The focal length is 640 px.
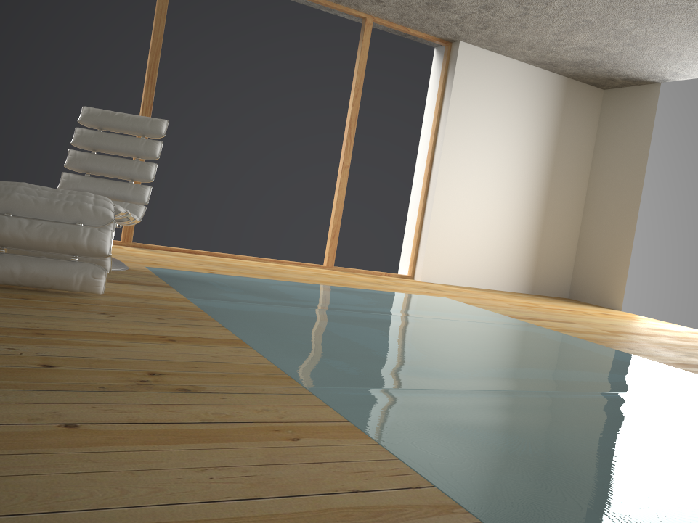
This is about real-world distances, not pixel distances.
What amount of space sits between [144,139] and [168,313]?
5.95 ft

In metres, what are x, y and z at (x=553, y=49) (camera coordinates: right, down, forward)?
(1.98, -2.06, 6.18)

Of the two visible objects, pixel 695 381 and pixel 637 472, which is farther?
pixel 695 381

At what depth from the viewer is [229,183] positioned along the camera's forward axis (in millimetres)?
5619

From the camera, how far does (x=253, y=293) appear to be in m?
3.72

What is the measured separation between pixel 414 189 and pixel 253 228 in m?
1.75

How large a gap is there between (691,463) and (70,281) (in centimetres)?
236

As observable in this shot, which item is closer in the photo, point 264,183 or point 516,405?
point 516,405

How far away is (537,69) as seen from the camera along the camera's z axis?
6875 mm

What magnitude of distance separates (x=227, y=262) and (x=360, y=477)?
4.08 m

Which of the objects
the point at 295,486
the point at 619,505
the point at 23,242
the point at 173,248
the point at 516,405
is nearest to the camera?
the point at 295,486

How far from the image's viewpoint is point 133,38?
16.7 feet

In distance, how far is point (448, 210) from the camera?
6.57m

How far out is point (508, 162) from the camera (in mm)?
6851

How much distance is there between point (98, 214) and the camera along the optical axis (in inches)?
112

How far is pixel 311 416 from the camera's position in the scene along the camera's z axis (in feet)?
5.46

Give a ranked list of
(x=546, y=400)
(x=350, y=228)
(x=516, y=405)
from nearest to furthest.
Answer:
1. (x=516, y=405)
2. (x=546, y=400)
3. (x=350, y=228)

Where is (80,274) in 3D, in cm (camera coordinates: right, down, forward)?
(-114, 5, 274)

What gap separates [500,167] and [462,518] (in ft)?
19.5

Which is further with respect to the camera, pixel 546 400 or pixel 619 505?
pixel 546 400

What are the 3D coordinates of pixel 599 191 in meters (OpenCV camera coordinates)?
(2.84, -0.79, 7.28)

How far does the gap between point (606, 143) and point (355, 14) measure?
3.30 metres

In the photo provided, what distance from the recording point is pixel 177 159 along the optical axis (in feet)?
17.7
